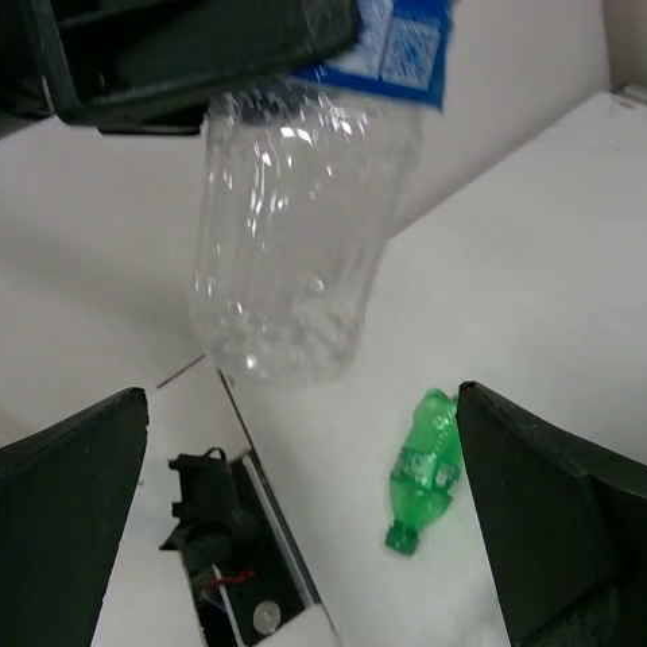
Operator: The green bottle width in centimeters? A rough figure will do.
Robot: Approx. 6 cm
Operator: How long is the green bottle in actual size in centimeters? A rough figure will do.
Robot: Approx. 15 cm
